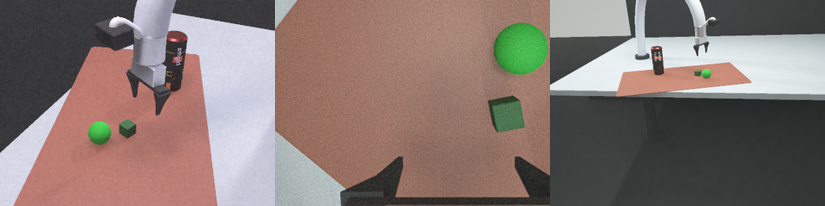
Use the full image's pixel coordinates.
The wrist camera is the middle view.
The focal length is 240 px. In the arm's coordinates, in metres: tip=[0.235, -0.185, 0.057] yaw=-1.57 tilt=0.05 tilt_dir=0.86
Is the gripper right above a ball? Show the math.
Ball: at (521, 48)
Where the gripper would land: (455, 117)
Gap right in the picture ≈ 0.047 m
Gap up in the picture ≈ 0.065 m
Picture right, in the arm's axes = (cos(yaw), sin(yaw)) = (cos(-1.57), sin(-1.57)) = (0.001, -1.000)
Picture up, in the arm's axes = (-sin(yaw), cos(yaw)) = (1.000, 0.001)
Move = gap right · picture right + gap up · picture up = 0.047 · (0.001, -1.000) + 0.065 · (1.000, 0.001) = (0.065, -0.047) m
New position = tip + move = (0.235, -0.185) + (0.065, -0.047) = (0.300, -0.232) m
Length of the move = √(0.065² + (-0.047)²) = 0.080 m
Lined up (within 0.02 m)? 0.080 ≥ 0.02, so no
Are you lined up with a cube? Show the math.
Cube: at (506, 113)
Where the gripper would land: (455, 117)
Gap right in the picture ≈ 0.042 m
Gap up in the picture ≈ 0.011 m
Picture right, in the arm's axes = (cos(yaw), sin(yaw)) = (cos(-1.57), sin(-1.57)) = (0.001, -1.000)
Picture up, in the arm's axes = (-sin(yaw), cos(yaw)) = (1.000, 0.001)
Move = gap right · picture right + gap up · picture up = 0.042 · (0.001, -1.000) + 0.011 · (1.000, 0.001) = (0.011, -0.042) m
New position = tip + move = (0.235, -0.185) + (0.011, -0.042) = (0.246, -0.227) m
Length of the move = √(0.011² + (-0.042)²) = 0.043 m
Lined up (within 0.02 m)? 0.043 ≥ 0.02, so no
